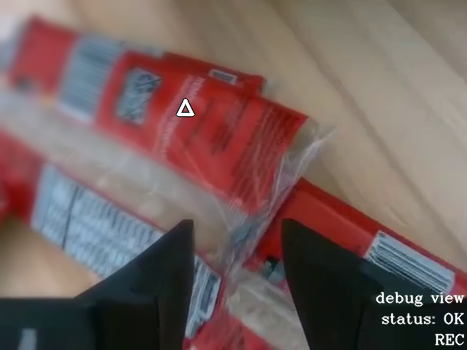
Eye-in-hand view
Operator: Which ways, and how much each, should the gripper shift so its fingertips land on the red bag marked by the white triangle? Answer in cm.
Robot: left: 2.1 centimeters, up: 3.7 centimeters, forward: 3.2 centimeters
